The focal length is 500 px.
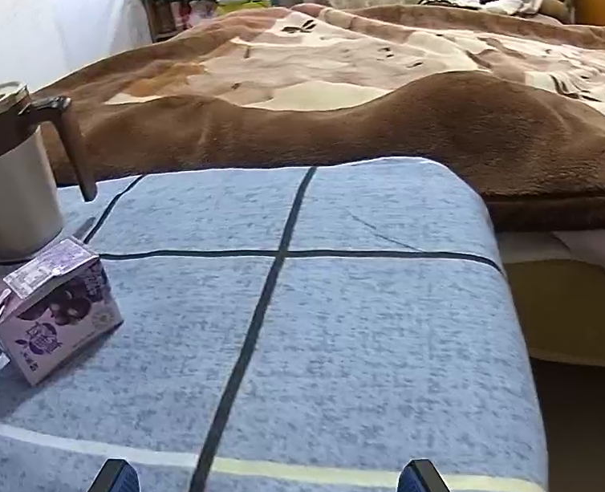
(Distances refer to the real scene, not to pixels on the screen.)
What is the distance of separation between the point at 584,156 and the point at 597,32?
1375 mm

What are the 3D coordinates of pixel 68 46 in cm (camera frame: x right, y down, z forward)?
(-91.3, -85.9, 174.9)

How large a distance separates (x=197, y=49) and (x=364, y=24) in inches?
20.76

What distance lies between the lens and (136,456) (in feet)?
0.633

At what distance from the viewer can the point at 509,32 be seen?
4.818 feet

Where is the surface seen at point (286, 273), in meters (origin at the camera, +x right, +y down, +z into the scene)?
(-0.010, 0.016, 0.295)

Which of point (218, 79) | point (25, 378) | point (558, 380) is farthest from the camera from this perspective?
point (218, 79)

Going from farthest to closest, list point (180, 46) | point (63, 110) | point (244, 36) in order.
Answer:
point (244, 36) > point (180, 46) > point (63, 110)

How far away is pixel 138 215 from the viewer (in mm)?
378

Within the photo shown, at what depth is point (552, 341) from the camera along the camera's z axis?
0.547 m

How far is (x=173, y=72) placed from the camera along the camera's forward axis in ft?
3.082

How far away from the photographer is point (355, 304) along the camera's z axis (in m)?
0.265

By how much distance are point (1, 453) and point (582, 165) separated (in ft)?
1.838

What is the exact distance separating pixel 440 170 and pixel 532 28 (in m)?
1.463

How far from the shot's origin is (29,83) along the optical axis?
154.6cm

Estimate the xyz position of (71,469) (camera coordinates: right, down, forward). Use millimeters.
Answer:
(-104, 97, 188)

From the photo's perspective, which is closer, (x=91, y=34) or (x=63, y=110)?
(x=63, y=110)

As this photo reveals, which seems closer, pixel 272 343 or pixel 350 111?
pixel 272 343

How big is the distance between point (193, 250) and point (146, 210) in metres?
0.081

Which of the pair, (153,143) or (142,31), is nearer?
(153,143)

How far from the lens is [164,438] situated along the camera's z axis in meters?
0.200

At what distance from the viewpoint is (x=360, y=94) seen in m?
0.742

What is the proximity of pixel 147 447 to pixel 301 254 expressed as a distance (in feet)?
0.511
